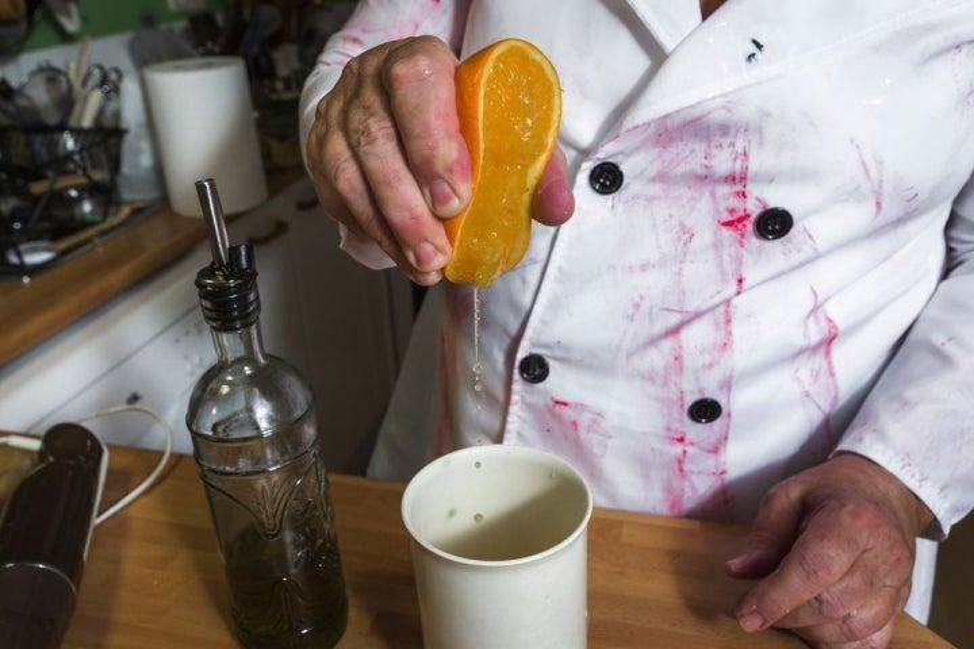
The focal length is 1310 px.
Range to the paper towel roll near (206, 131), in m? Roughly 1.426 metres from the viewpoint.
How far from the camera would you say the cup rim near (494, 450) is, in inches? Maybe 26.9 inches.
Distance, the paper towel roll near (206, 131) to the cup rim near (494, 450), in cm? 85.0 centimetres or so.
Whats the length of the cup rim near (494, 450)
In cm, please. I'd guess 9.7 centimetres.
